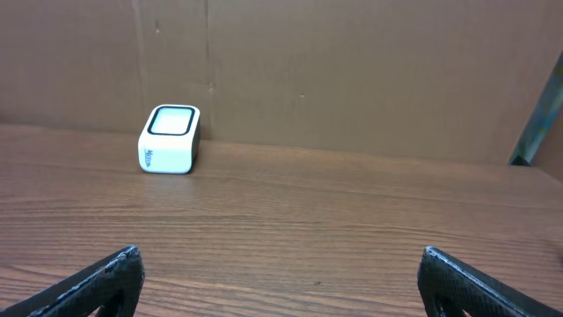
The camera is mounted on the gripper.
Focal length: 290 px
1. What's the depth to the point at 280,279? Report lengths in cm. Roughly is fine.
31
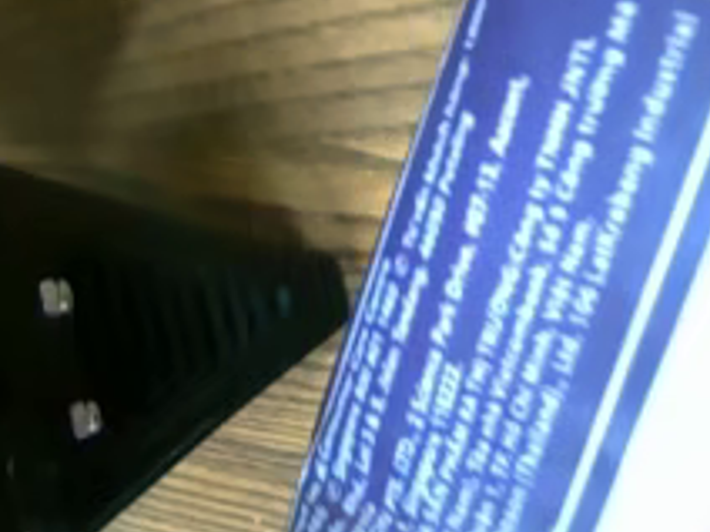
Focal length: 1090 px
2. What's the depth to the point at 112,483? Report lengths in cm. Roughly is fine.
18
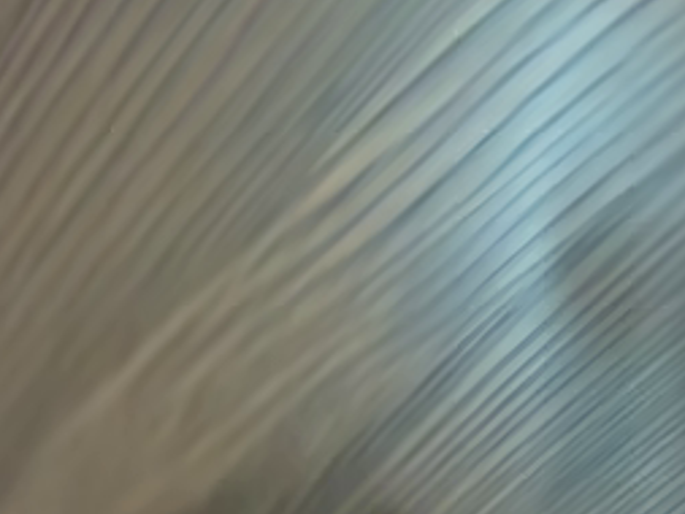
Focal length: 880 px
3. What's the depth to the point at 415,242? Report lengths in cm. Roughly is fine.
27
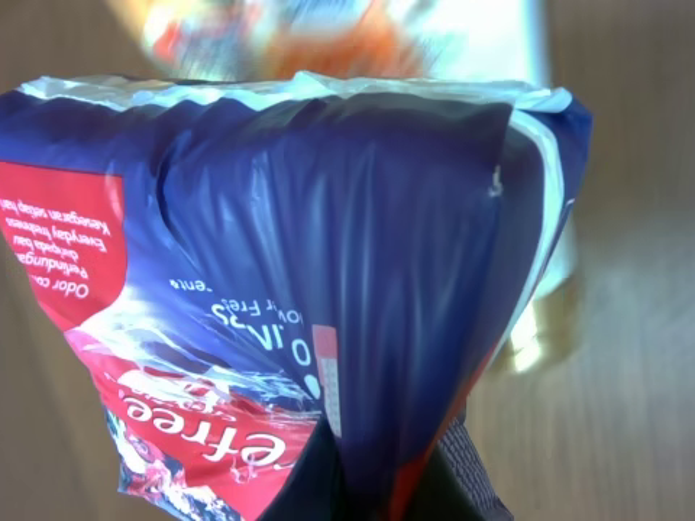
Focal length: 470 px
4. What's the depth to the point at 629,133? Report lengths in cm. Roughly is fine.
17
